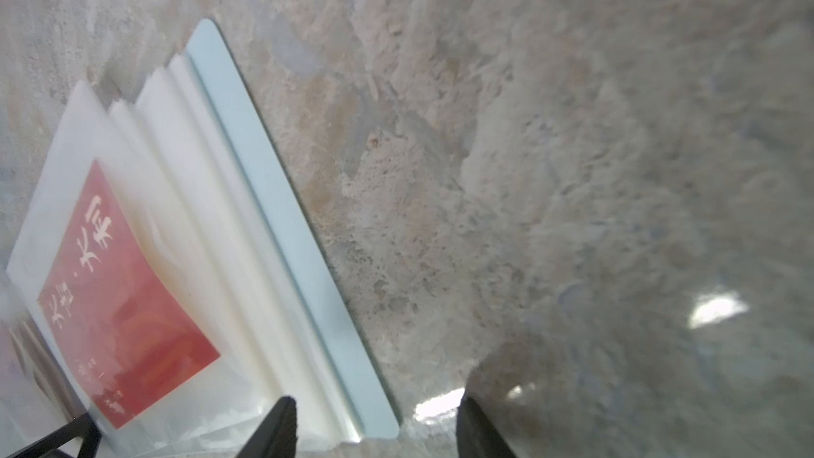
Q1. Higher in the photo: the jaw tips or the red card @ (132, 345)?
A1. The red card @ (132, 345)

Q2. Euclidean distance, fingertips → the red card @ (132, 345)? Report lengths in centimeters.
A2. About 15.6 cm

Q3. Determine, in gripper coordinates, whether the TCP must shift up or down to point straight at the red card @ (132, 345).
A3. Down

